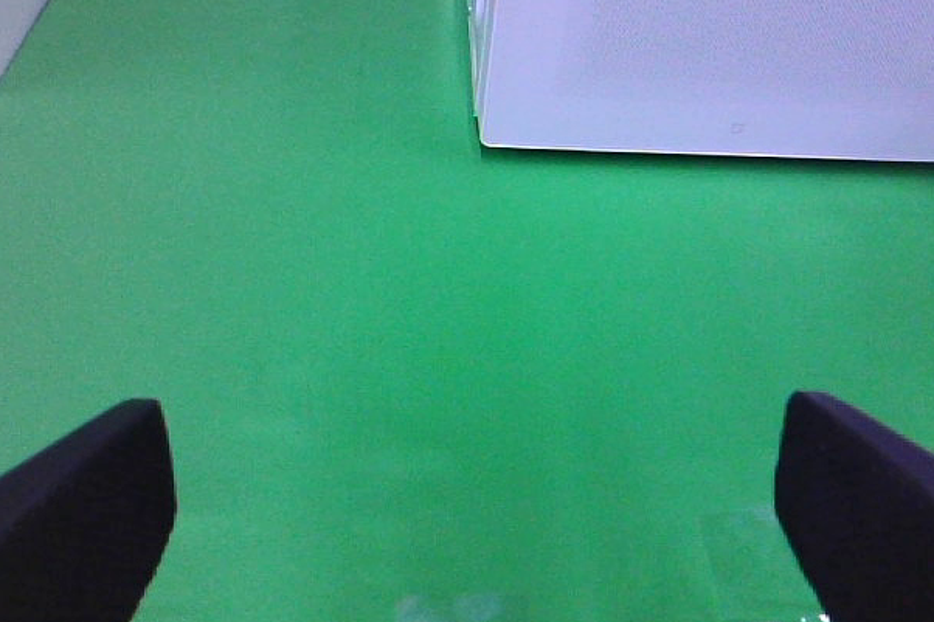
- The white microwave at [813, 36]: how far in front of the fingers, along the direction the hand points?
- around 37.1 cm
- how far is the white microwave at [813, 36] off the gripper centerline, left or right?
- right 20.5 cm
